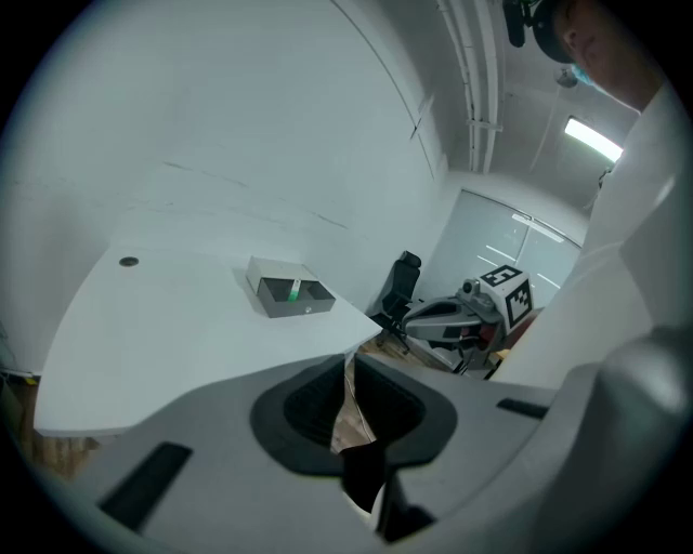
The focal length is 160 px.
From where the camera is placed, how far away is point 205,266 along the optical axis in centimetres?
44.3

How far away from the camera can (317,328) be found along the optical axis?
45.6 cm

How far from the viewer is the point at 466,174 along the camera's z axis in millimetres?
1847

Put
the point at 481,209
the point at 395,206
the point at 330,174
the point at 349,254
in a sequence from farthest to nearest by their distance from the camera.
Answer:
the point at 481,209 > the point at 395,206 > the point at 349,254 > the point at 330,174

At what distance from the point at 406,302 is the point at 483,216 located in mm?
1583

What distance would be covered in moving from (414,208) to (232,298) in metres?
1.833

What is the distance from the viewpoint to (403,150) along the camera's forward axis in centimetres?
106.8

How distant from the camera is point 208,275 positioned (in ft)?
1.368

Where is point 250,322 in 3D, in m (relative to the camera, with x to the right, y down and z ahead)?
(-0.238, 0.112, 0.349)

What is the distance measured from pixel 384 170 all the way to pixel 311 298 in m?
1.031

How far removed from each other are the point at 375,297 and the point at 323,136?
175.4cm

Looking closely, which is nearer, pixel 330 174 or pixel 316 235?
pixel 330 174

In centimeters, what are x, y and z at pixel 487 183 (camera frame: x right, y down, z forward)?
(191.4, -129.9, 168.0)

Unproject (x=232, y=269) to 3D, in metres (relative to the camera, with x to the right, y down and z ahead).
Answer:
(-0.424, -0.024, 0.515)

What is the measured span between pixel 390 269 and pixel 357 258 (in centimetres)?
80.5

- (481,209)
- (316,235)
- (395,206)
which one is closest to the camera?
(316,235)

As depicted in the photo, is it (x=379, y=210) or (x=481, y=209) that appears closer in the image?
(x=379, y=210)

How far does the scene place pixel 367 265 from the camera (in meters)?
1.510

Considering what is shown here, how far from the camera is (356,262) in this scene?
134.3 cm

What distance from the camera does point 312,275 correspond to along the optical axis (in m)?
0.643

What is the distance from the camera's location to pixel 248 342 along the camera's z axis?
29.7 centimetres

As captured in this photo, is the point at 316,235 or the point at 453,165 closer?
the point at 316,235

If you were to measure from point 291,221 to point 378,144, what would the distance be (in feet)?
2.468
